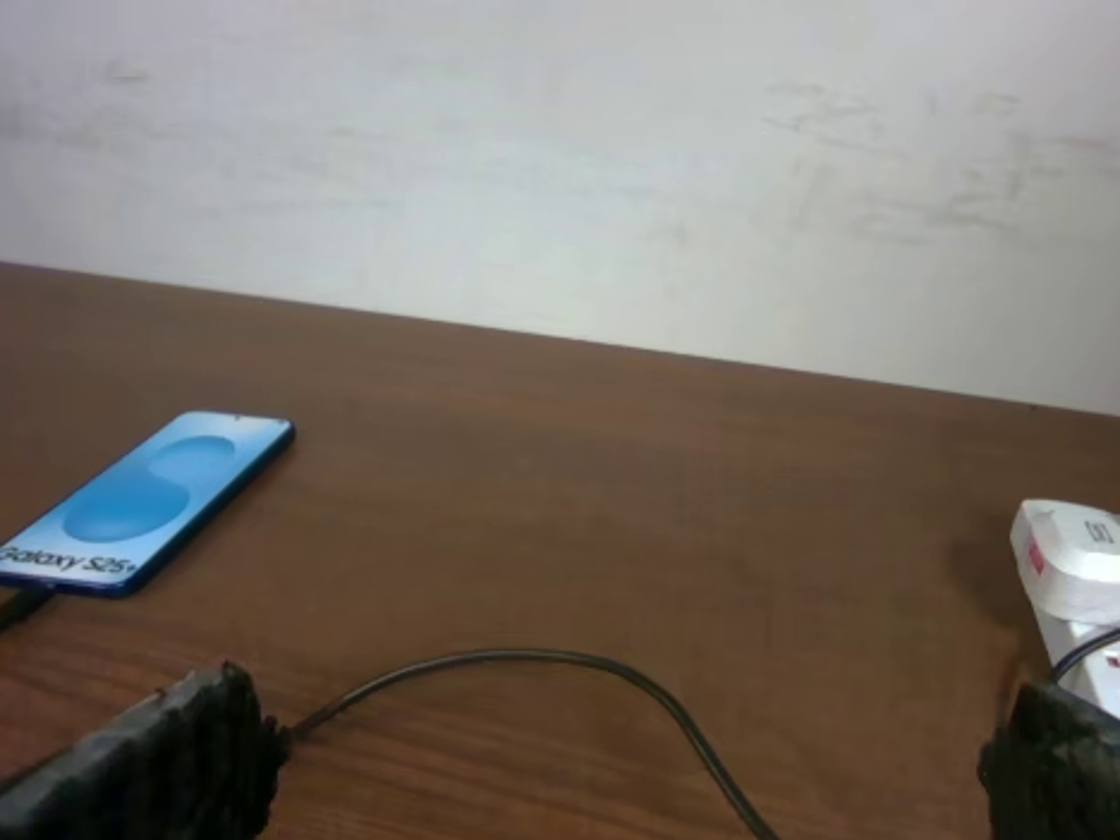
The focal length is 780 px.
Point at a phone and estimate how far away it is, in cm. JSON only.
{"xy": [89, 551], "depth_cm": 36.1}
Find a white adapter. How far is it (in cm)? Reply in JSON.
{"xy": [1106, 575], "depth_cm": 32.7}
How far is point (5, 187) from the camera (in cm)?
68.0
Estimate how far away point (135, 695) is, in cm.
30.1
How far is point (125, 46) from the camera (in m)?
0.60
